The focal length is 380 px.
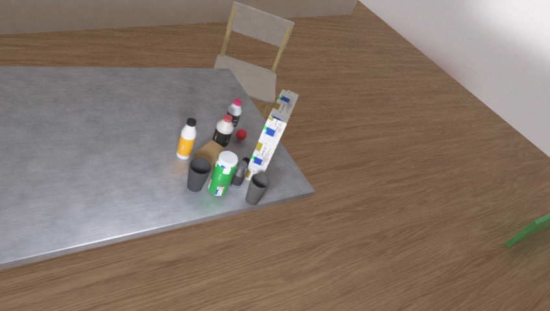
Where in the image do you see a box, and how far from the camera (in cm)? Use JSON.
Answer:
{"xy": [272, 133], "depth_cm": 118.6}

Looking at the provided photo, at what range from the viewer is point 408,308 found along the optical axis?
223.1 centimetres

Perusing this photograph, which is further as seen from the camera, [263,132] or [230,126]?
[230,126]

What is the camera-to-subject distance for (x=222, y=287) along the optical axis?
6.355 ft

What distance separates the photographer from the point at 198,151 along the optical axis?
1.290m

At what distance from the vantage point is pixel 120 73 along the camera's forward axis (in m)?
1.523

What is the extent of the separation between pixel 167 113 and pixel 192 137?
268 mm

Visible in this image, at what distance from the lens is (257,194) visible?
3.963ft

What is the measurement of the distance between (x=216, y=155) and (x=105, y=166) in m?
0.350

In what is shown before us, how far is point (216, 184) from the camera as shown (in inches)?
47.11

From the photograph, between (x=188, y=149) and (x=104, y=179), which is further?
(x=188, y=149)

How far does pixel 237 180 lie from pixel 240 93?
0.580 m

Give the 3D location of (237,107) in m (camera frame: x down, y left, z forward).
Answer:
(-0.180, 0.144, 1.435)

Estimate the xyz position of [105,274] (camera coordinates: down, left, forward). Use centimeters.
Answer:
(56.0, 79.8, 178.7)

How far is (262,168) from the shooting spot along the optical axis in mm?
1282

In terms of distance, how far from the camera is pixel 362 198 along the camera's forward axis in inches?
110.50

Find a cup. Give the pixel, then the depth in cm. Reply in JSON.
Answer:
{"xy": [196, 178], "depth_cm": 116.2}

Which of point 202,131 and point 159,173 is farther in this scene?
point 202,131

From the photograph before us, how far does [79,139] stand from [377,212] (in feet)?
6.937

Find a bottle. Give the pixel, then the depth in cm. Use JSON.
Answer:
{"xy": [239, 175], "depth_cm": 124.0}
